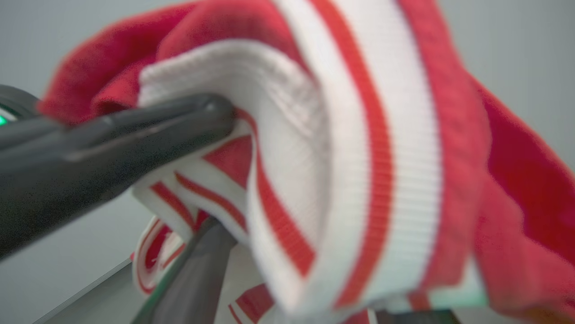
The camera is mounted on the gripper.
Comparing how far point column 94, row 239 and point column 71, row 13 are from the camera, the farther is point column 94, row 239.
Along the camera's viewing axis, point column 103, row 214 is 51 cm out.
Comparing point column 94, row 233 and point column 521, row 89, the smaller distance from the camera belongs to point column 521, row 89.
Of point column 493, row 32 and point column 214, row 244, the one in front from the camera's view is point column 214, row 244.
The distance of point column 493, row 32 from point column 94, row 233 is about 95 cm.
